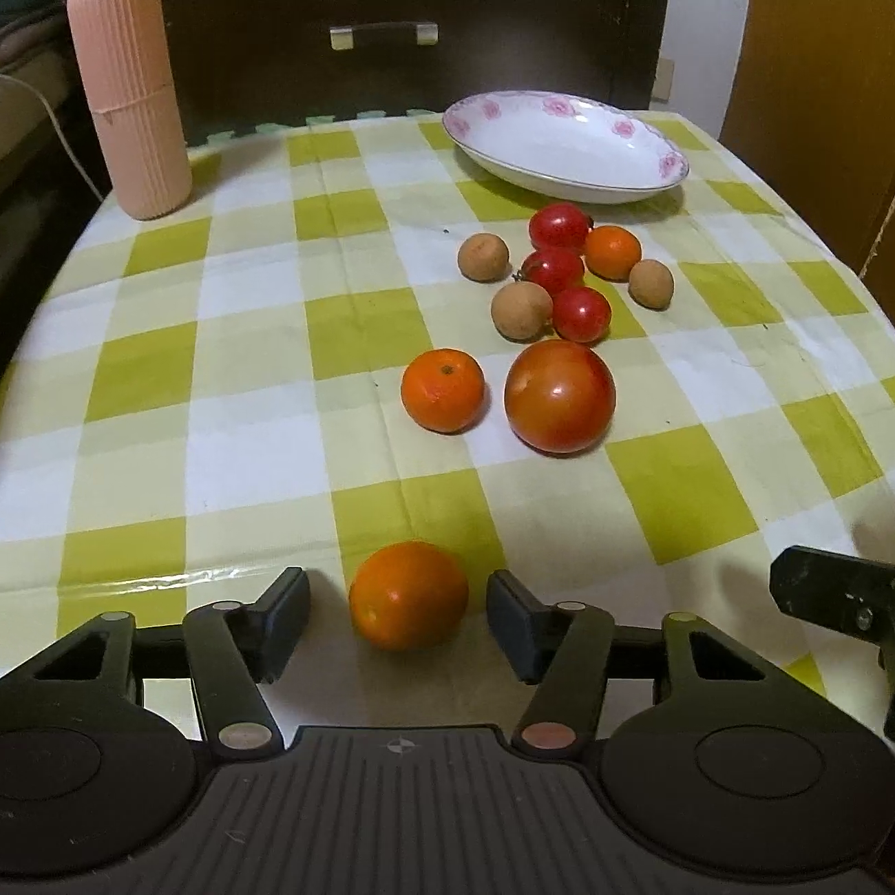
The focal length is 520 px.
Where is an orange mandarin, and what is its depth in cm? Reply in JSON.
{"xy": [409, 596], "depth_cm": 14.1}
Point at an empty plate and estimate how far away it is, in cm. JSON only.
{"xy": [567, 149], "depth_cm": 34.0}
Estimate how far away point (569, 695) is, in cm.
7.1
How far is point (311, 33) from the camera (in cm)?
32.1
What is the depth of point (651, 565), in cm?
17.3
